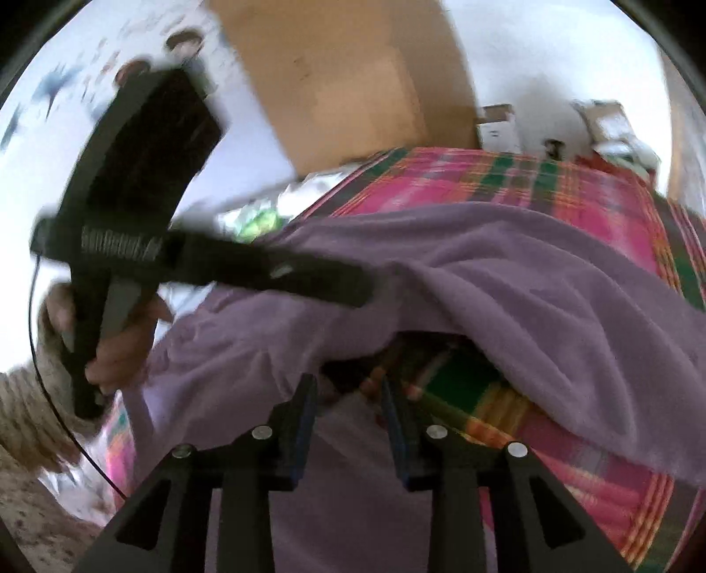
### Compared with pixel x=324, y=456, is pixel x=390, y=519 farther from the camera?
No

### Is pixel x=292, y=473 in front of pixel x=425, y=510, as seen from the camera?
Yes

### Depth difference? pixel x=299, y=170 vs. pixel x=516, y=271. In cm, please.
That's about 107.7 centimetres.

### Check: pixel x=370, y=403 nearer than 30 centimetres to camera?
Yes

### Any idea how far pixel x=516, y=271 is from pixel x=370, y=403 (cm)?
I'd say 14.0 centimetres.

